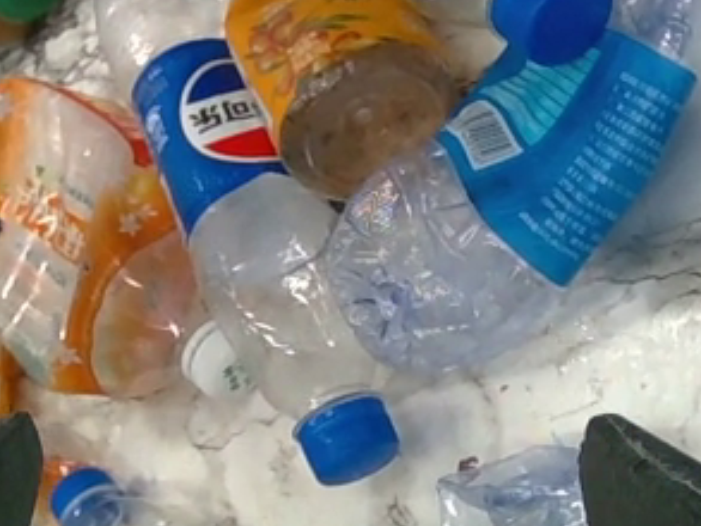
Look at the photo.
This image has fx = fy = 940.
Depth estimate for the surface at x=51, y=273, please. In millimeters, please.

Its depth is about 412 mm.

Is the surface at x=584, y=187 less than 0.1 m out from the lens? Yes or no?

No.

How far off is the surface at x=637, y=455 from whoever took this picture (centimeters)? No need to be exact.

Somewhere near 12 cm.

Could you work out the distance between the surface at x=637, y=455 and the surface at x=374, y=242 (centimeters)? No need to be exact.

Roughly 18 cm in a straight line.

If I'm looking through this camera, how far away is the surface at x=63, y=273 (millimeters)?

Its depth is about 404 mm.

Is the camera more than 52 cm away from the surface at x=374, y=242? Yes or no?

No.

